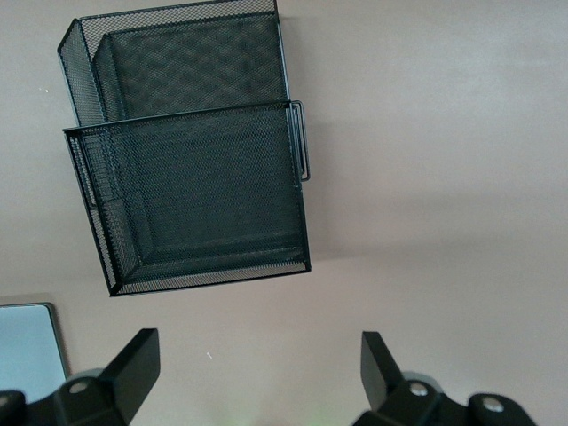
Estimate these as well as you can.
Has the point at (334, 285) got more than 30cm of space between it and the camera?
yes
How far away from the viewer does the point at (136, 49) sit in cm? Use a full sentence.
The z-distance from the camera to the point at (136, 49) is 48.5cm.
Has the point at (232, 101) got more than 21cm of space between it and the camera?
yes
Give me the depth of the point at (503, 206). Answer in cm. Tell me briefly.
Measured from the camera, the point at (503, 206) is 55.1cm away.
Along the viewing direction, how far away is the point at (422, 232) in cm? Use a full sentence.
From the viewpoint of this photo, the point at (422, 232) is 55.8cm away.
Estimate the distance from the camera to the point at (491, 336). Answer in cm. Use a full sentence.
The picture puts the point at (491, 336) at a depth of 60.5cm.
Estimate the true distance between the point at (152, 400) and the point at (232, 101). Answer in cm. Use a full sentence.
A string stretched from the point at (152, 400) to the point at (232, 101) would measure 54.7cm.
